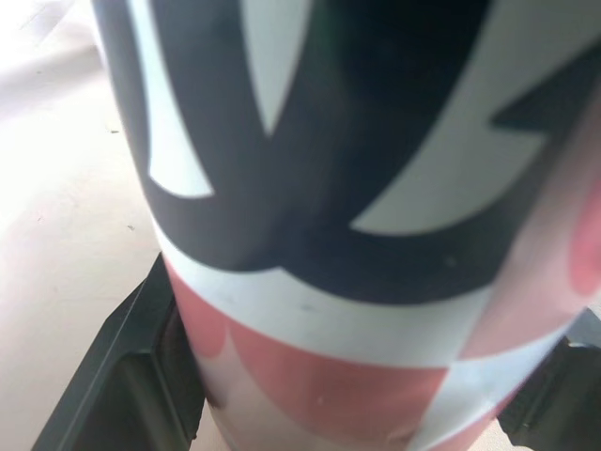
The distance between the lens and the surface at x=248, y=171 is 5 cm.
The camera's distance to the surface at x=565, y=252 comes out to 5 cm.
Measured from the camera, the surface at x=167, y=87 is 5 cm away.
